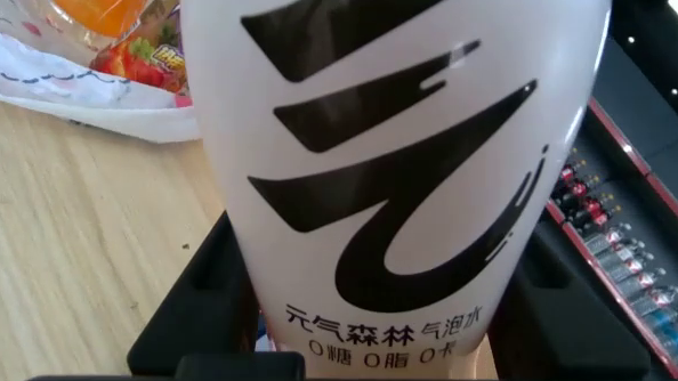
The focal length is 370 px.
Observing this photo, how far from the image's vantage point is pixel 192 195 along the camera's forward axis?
312mm

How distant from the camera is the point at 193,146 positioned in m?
0.35

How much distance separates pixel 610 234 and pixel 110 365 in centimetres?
232.0

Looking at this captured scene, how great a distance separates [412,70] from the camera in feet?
0.16

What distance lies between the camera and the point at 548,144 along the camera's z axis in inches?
2.31

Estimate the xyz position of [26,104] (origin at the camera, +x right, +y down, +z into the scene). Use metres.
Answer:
(-0.181, -0.050, 0.219)

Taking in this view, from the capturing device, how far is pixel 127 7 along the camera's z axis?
12.07 inches

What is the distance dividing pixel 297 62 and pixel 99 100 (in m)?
0.24

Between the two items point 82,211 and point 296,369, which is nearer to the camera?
point 296,369

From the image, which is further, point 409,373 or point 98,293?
point 98,293

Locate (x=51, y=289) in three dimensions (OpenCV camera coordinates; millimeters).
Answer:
(-137, 47, 181)

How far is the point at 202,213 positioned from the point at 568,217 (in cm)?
217.4

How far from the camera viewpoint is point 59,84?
0.23 meters

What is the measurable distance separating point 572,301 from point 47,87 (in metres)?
0.28

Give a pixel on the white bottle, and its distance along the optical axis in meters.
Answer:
(397,157), 0.055 meters

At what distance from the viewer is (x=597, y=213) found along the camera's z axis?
6.480 ft

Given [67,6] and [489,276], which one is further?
[67,6]

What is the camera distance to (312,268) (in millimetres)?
69
